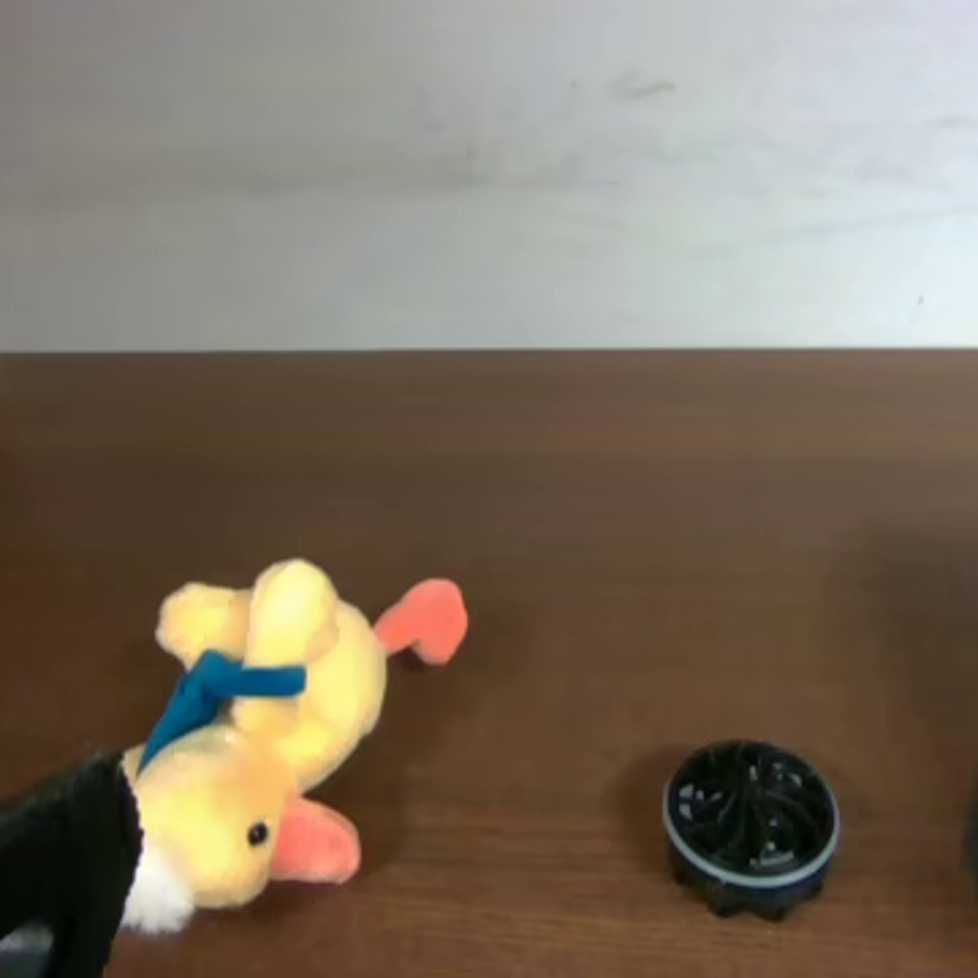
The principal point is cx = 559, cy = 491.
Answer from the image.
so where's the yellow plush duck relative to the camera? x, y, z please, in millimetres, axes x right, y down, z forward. (-93, 74, 268)
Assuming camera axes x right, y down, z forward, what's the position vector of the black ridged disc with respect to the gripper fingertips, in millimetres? (59, 65, 167)
